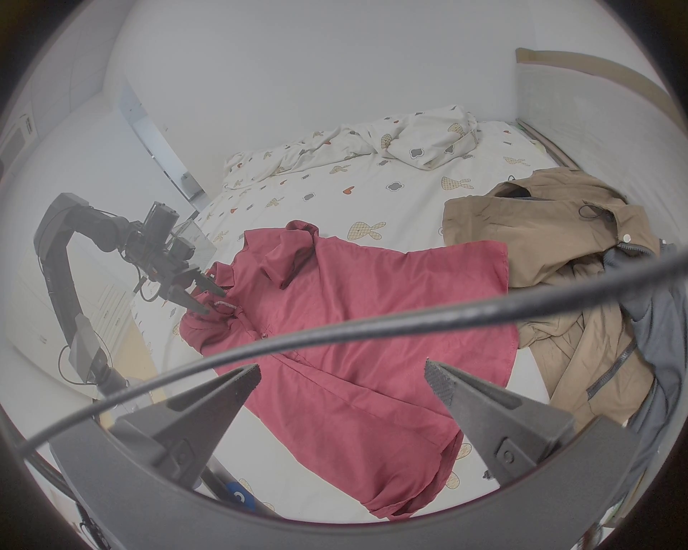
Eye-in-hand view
### What is the true 3D distance from the surface at (433, 164) to the surface at (216, 318), in cm? A rough figure will do.
The surface at (433, 164) and the surface at (216, 318) are 67cm apart.

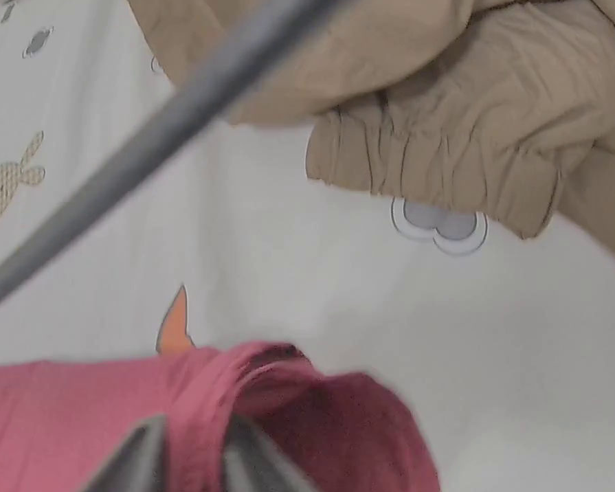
### What is the true 3D distance from the surface at (170, 293) to the surface at (79, 51), in cm? A rough figure will do.
The surface at (170, 293) and the surface at (79, 51) are 35cm apart.

